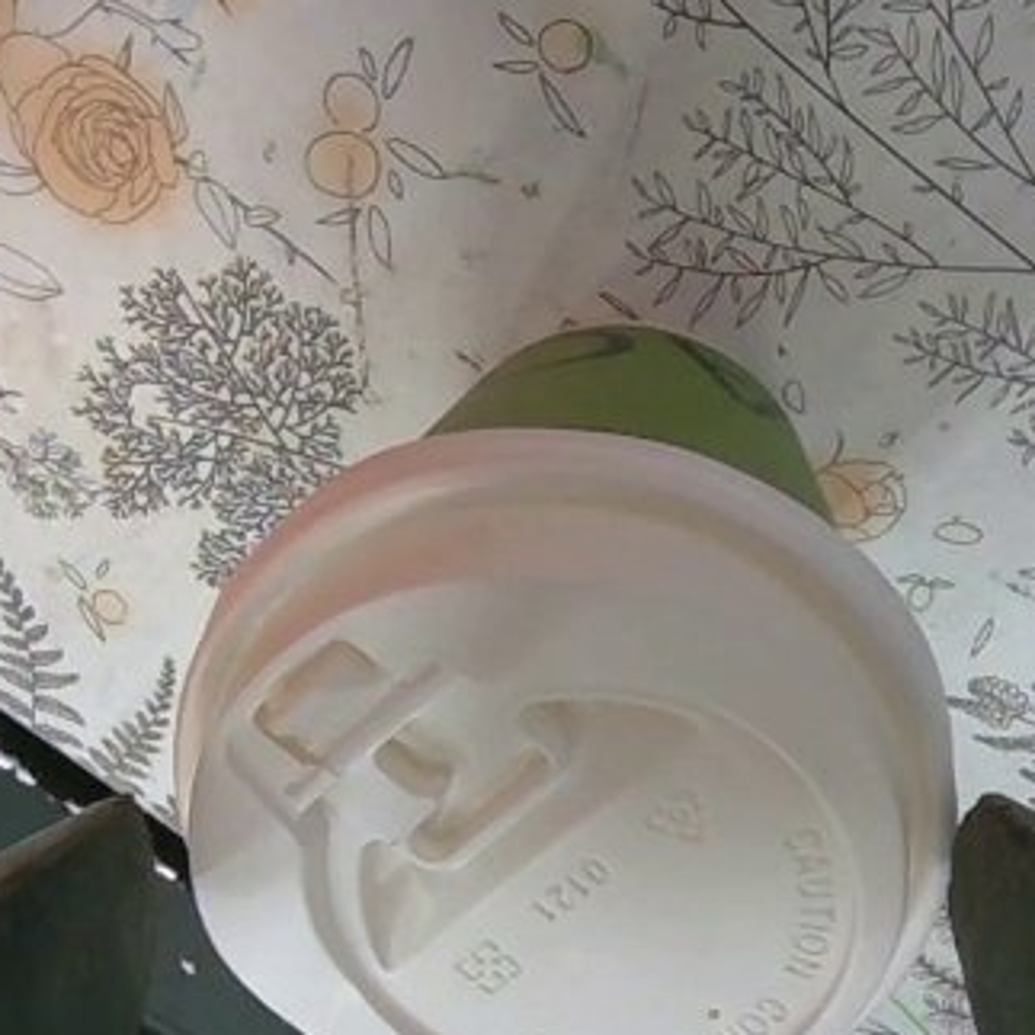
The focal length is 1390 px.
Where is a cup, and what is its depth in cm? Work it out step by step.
Position in the image: (568, 799)
Edge pixels: (255, 988), (870, 564)
Apparent size = √((870 - 255)² + (988 - 564)²) = 747 px
Actual size ≈ 8.5 cm
Distance from the camera = focal length · actual size / apparent size = 1390 · 8.5 / 747 = 15.8 cm
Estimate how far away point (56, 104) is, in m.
0.235
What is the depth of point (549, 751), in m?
0.143
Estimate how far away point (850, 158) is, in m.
0.224
